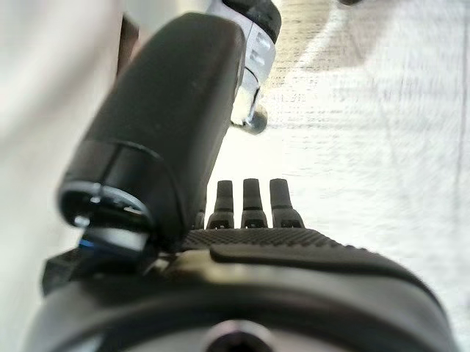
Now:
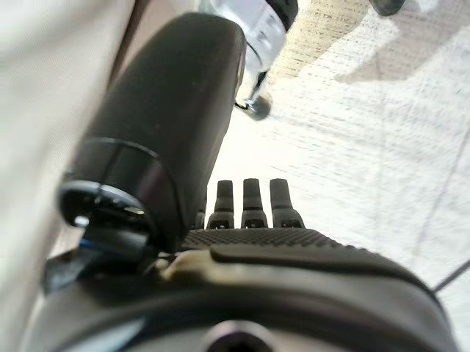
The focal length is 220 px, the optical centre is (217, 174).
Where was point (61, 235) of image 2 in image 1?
hidden
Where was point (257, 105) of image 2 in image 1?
[254, 120]
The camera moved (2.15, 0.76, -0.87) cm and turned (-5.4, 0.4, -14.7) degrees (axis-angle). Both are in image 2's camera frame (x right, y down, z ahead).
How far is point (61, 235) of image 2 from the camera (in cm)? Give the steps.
Match in image 1: hidden, so can't triangulate
Depth by eye ≈ 54.3 cm
